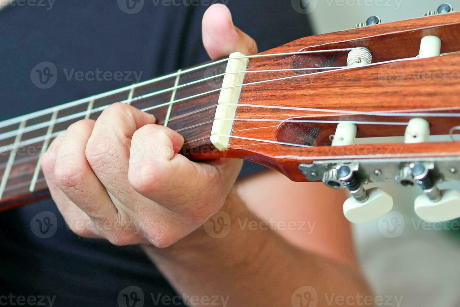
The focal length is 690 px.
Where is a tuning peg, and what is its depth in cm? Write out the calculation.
Location: (362, 198)
Edges: (338, 169), (378, 217)
Apparent size = √((378 - 338)² + (217 - 169)²) = 62 px
Actual size ≈ 3.1 cm
Distance from the camera = focal length × actual size / apparent size = 690 × 3.1 / 62 = 34.5 cm
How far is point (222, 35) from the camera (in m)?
0.449
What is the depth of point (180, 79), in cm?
46.8
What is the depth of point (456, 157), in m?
0.308
